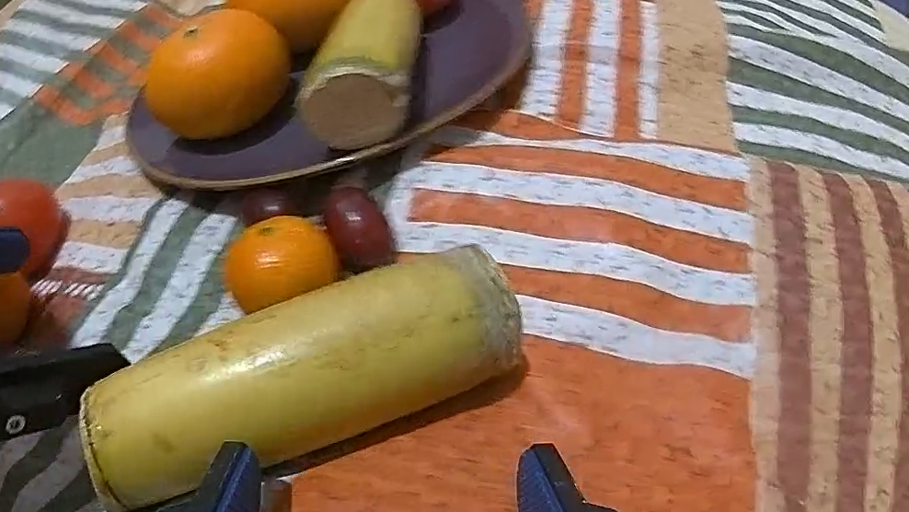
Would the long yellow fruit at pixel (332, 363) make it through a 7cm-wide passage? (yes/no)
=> yes
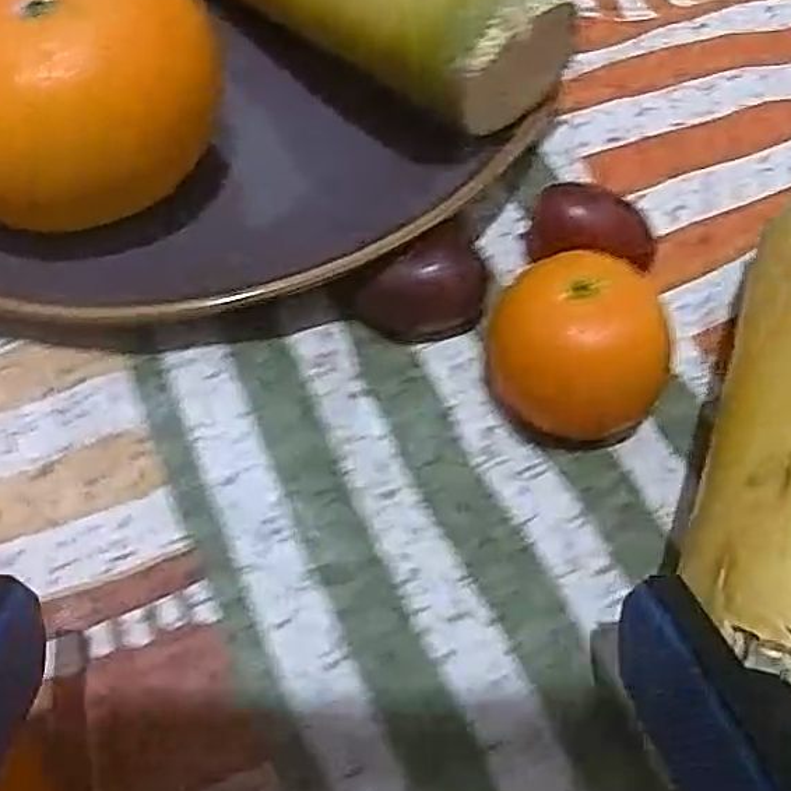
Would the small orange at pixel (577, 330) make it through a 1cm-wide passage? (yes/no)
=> no
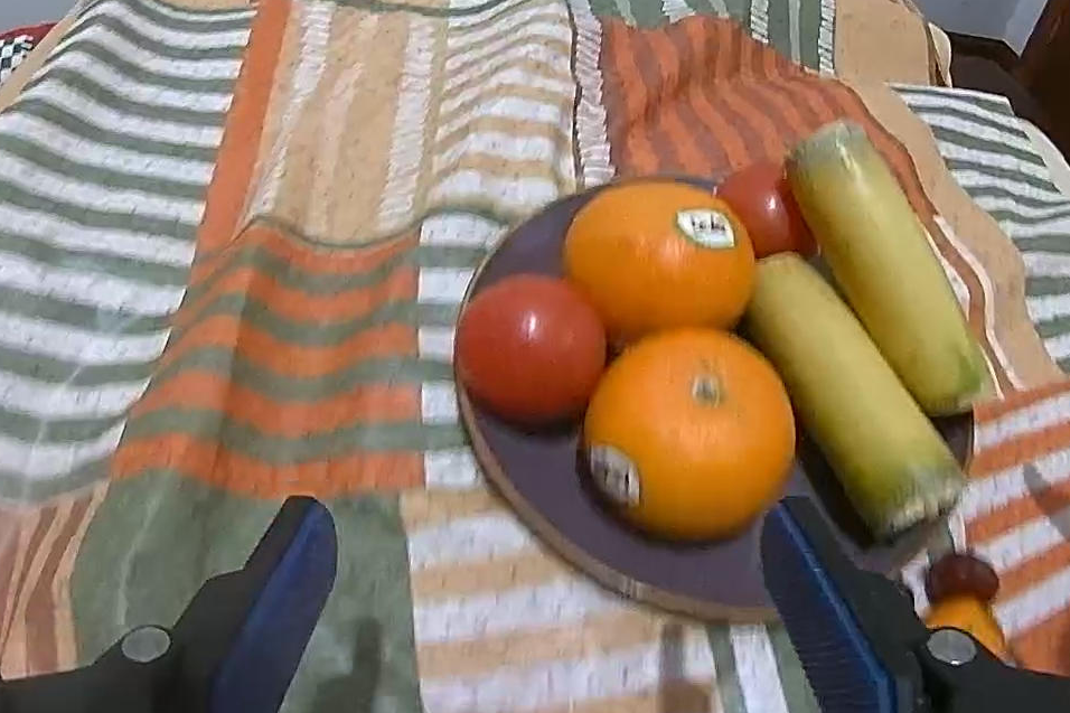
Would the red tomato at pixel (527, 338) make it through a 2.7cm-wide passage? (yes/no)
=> no
